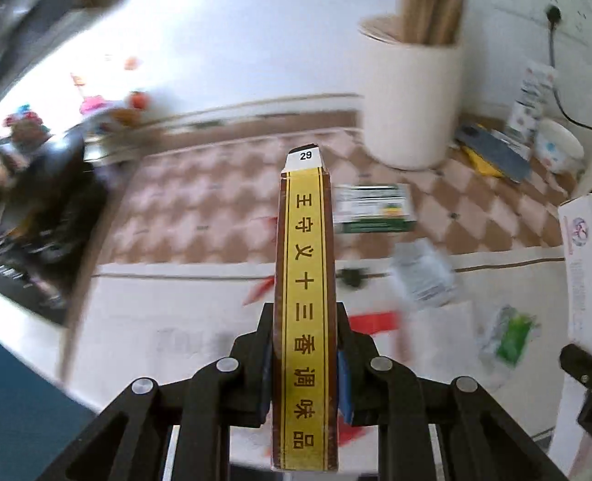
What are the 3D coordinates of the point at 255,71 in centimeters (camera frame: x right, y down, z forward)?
(-7.8, -32.2, 46.5)

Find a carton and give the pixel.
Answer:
(529,100)

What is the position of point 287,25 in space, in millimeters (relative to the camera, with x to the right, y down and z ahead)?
(-17, -368, 380)

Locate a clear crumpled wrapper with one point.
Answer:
(424, 277)

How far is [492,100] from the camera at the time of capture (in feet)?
1.38

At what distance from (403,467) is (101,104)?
791 mm

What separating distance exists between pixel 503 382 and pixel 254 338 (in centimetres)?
29.7

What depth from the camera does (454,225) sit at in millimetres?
339

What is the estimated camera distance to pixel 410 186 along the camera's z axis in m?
0.39

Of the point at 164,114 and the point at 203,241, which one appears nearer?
the point at 203,241

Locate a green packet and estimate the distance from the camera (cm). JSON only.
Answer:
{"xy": [509, 334], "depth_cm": 23.3}

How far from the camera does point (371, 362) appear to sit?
0.247 ft

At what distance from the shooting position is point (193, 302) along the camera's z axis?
338mm

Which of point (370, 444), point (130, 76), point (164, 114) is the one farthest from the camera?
point (164, 114)

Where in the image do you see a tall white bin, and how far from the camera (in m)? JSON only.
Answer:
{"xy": [412, 100], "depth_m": 0.326}

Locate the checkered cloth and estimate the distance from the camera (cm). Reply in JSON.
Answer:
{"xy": [208, 201], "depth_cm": 43.6}

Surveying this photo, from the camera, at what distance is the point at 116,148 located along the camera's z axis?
60.1 centimetres

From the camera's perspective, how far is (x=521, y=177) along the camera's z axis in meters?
0.34

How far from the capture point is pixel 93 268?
400mm

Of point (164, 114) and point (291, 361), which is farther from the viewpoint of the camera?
point (164, 114)

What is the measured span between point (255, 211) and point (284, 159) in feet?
0.38

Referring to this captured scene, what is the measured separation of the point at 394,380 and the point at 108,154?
0.80 m
